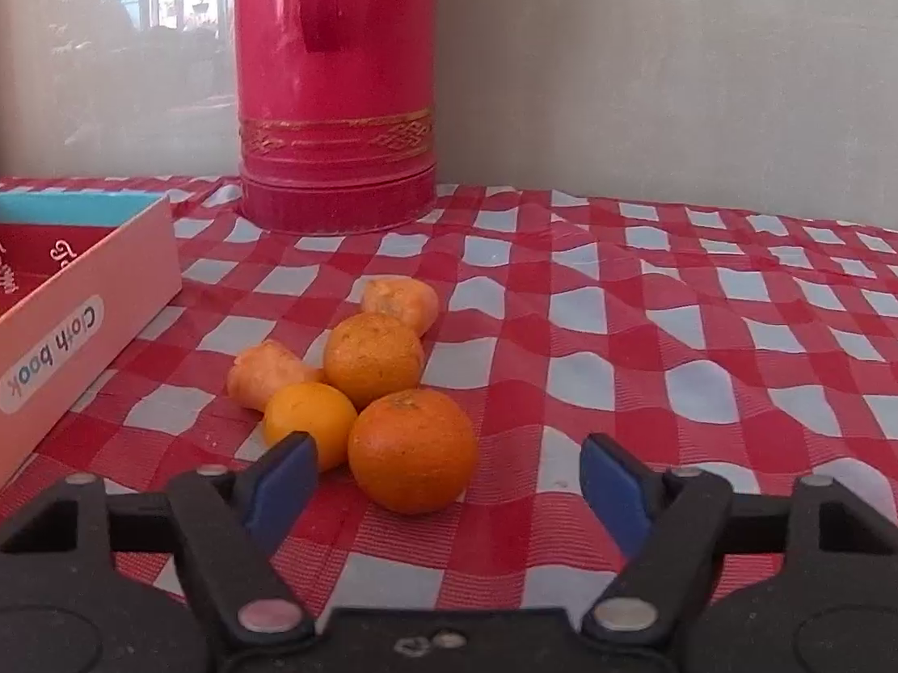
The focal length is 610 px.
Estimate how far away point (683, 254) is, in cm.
37.4
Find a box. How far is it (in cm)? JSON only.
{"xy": [76, 268], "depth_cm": 22.0}
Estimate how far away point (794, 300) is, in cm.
32.0
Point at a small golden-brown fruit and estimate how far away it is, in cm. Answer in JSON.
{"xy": [373, 352], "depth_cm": 22.0}
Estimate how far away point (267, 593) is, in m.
0.060
